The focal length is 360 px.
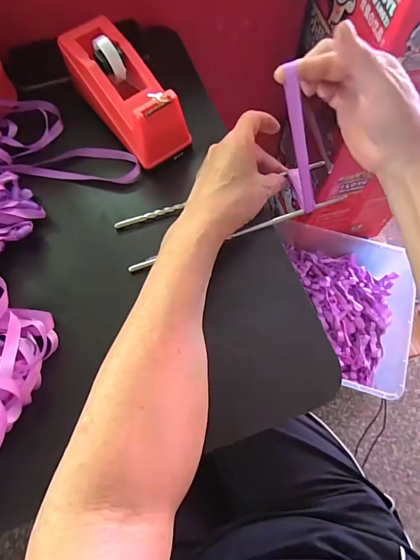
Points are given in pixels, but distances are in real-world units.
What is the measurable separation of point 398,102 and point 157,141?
0.212 meters

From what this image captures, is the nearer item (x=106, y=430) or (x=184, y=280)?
(x=106, y=430)

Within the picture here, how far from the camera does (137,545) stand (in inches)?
8.26

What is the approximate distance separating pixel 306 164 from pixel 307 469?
1.245 ft

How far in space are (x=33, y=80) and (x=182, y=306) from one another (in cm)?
37.7

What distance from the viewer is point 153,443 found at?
0.773 feet

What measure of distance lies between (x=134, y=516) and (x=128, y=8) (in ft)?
1.940

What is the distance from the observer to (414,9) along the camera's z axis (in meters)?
0.362

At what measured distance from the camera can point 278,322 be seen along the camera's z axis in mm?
314

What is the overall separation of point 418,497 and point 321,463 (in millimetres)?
682

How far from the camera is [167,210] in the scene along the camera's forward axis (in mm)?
363

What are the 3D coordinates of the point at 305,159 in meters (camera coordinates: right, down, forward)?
(0.086, -0.109, 0.327)

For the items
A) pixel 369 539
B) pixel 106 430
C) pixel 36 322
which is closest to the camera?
pixel 106 430

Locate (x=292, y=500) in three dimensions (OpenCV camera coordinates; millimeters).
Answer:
(105, 279, 458)

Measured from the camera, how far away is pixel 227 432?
0.281 m

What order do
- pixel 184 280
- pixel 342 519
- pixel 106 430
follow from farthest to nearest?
pixel 342 519 > pixel 184 280 > pixel 106 430

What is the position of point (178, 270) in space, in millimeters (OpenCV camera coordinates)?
(-24, -7, 278)

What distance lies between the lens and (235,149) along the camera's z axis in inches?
12.34

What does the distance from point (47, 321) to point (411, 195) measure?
0.330m

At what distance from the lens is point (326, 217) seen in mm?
751

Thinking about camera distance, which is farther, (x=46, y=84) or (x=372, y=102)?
(x=46, y=84)

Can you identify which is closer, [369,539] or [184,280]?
[184,280]

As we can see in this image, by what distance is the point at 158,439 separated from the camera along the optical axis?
238 mm
